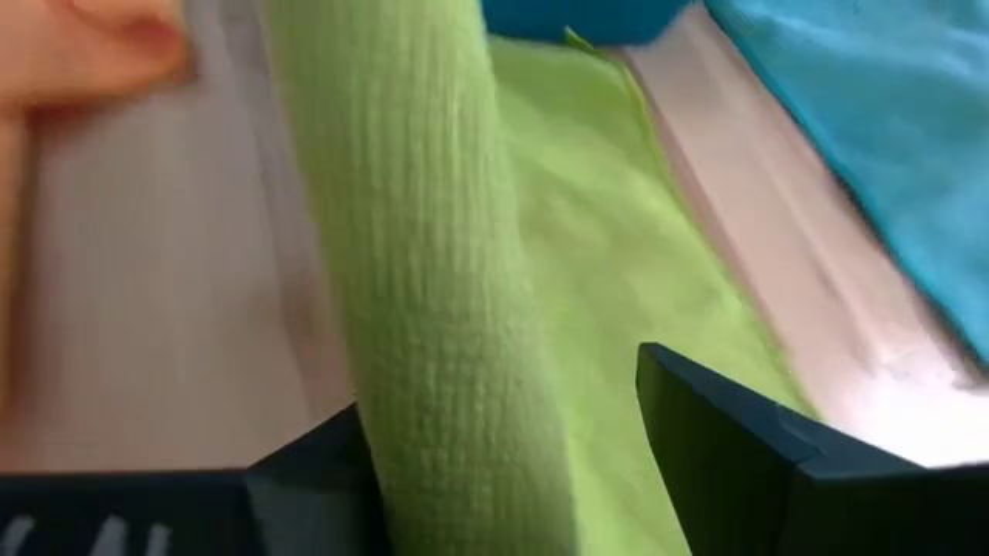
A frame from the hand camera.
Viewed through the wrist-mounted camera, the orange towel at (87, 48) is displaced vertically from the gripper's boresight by 7.1cm up.
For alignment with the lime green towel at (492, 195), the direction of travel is left.
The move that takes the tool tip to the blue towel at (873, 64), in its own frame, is 18.8cm to the right, 7.1cm up and 19.3cm forward.
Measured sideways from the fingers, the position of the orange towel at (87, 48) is 16.2cm to the left.
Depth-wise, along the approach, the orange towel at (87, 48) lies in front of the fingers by 10.3cm.
